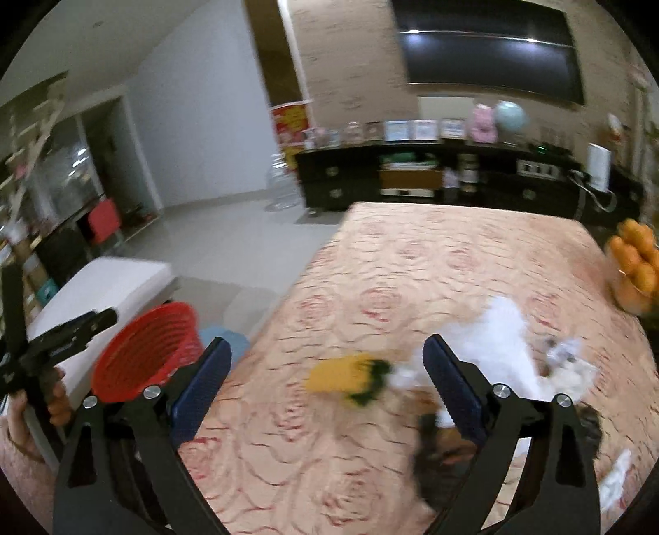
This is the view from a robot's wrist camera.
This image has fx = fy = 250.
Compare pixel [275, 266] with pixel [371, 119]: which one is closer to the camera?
pixel [275, 266]

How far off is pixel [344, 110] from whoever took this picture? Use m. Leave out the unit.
1.55

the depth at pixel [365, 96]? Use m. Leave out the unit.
1.43

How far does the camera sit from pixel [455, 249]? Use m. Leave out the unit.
0.43

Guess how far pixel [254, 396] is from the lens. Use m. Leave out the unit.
0.27

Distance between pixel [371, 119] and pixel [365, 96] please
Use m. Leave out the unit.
0.17

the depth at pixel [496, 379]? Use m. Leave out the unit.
0.15

